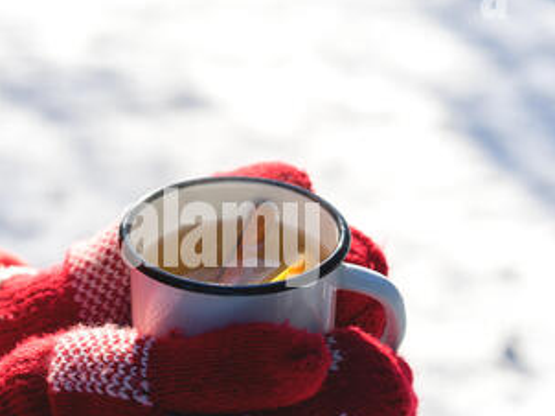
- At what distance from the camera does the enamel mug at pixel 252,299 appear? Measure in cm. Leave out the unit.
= 46.8
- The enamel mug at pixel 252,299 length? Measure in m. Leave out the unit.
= 0.108
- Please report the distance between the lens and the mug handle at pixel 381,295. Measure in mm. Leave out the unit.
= 501
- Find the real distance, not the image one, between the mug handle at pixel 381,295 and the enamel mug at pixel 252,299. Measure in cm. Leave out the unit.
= 6.2
